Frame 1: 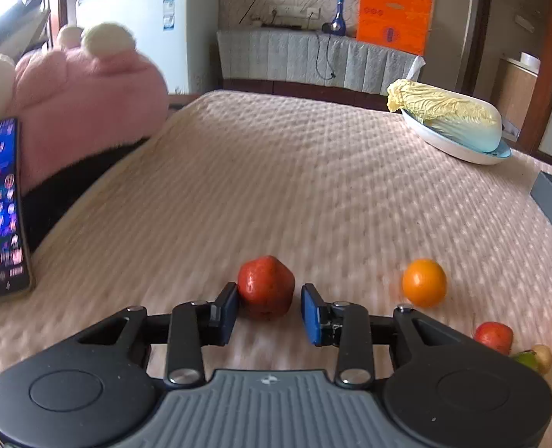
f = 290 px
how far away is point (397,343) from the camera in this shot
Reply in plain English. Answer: Looks like 8.3 cm.
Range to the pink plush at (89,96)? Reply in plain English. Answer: Looks like 21.4 cm.
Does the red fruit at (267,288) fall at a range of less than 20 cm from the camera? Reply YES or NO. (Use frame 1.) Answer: YES
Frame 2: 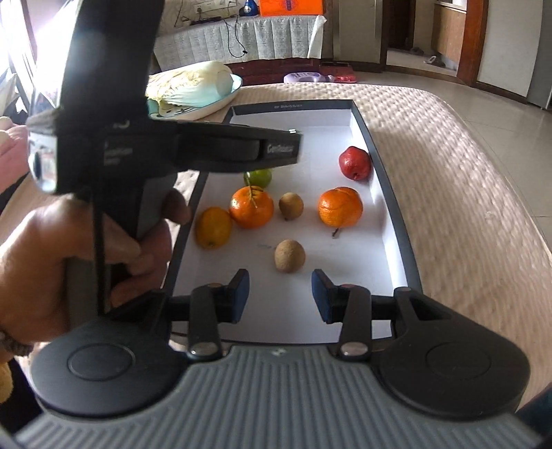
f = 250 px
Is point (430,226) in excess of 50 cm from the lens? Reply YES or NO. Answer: NO
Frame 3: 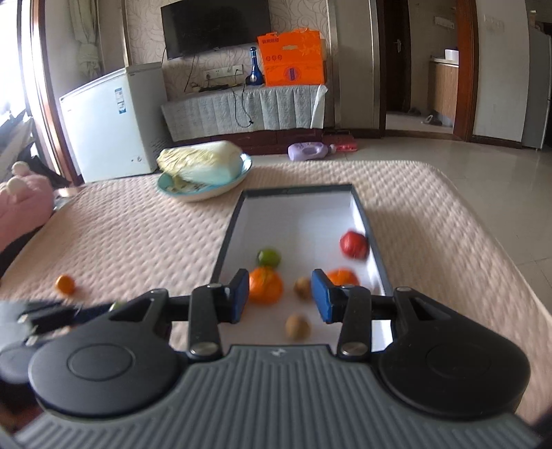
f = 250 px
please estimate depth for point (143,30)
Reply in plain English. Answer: Looks like 164.2 cm.
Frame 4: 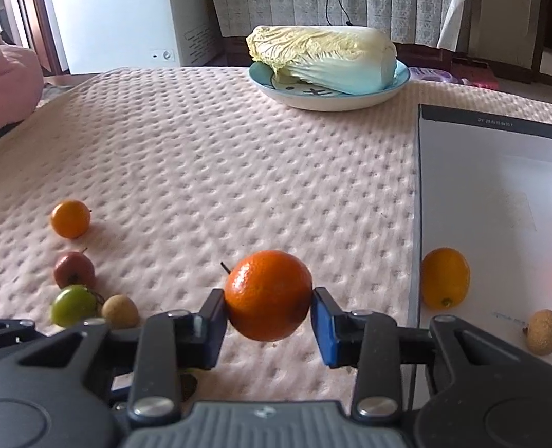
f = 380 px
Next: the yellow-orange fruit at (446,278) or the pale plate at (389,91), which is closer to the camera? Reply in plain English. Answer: The closer one is the yellow-orange fruit.
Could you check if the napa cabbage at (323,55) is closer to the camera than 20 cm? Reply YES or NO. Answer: NO
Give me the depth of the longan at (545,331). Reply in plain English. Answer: That's 16.5 cm.
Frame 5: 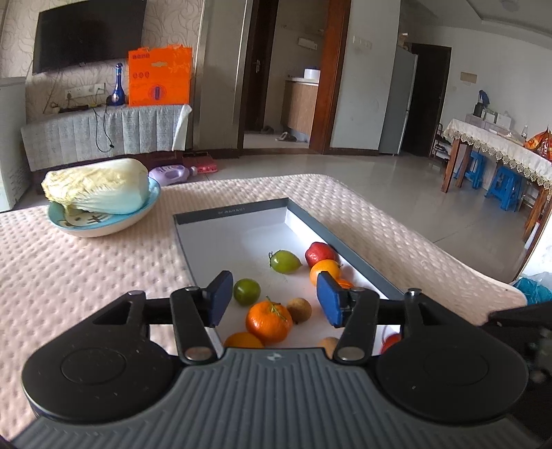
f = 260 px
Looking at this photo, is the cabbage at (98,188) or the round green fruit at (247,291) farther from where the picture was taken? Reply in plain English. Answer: The cabbage is more distant.
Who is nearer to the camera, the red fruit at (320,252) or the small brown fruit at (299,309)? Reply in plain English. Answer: the small brown fruit
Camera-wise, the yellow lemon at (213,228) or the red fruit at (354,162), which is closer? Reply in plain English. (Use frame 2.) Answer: the yellow lemon
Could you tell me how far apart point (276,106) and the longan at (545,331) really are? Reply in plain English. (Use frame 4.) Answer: That's roughly 37.3 cm.
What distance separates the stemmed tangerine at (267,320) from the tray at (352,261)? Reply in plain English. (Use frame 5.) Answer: It's about 13.0 cm.
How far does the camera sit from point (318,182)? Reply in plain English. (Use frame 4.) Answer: Close to 31.8 cm.
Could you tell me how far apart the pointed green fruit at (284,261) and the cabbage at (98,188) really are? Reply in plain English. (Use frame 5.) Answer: 28.3 cm or so.
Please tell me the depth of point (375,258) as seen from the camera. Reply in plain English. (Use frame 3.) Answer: Somewhere near 26.2 cm.
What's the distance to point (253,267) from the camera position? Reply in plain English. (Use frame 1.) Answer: I'd say 14.7 cm.
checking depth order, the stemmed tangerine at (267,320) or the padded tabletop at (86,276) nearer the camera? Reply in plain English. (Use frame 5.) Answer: Closer: the stemmed tangerine
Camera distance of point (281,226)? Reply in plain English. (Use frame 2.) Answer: Depth: 23.6 cm.
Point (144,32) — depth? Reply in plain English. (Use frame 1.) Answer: Around 124.9 cm.
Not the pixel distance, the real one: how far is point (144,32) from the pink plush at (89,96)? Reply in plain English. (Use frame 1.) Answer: 152.9 cm
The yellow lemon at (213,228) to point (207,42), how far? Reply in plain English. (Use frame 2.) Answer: Straight line: 172.1 cm.
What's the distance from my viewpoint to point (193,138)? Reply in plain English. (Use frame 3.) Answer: About 184.4 cm.
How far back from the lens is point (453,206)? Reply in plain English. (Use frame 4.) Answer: Point (453,206) sits about 27.8 cm away.
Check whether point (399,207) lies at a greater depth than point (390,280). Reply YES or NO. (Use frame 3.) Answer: YES
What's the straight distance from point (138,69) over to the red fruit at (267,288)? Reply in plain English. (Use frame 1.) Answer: Around 27.4 cm.
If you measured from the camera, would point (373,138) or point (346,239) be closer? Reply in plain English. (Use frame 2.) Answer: The closer one is point (346,239).
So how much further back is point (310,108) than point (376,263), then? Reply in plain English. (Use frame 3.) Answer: Estimated 135.7 cm.
